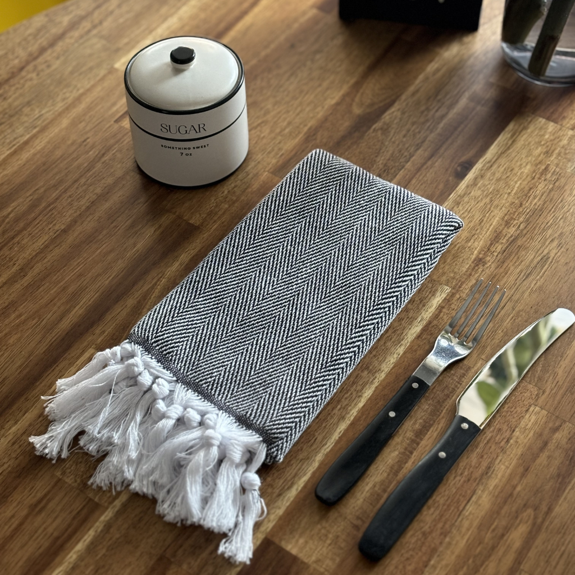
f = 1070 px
1. Planning a pinch grasp on the white sugar canister at [187, 110]: how wide is it? In metres, please.
The physical width of the white sugar canister at [187, 110] comes out to 0.083 meters.
2. I'd like the real length of the canister lid at [184, 74], please. In metres, please.
The maximum extent of the canister lid at [184, 74] is roughly 0.083 meters.
3. Along whichever side is longest, how long is the white tassel fringe at [161, 444]? In metres, please.
Taking its longest dimension, the white tassel fringe at [161, 444] measures about 0.151 meters.
4. How far back from the lens is the folded kitchen towel at [251, 346]? In metres, please.
The camera is separated from the folded kitchen towel at [251, 346] by 0.708 meters.
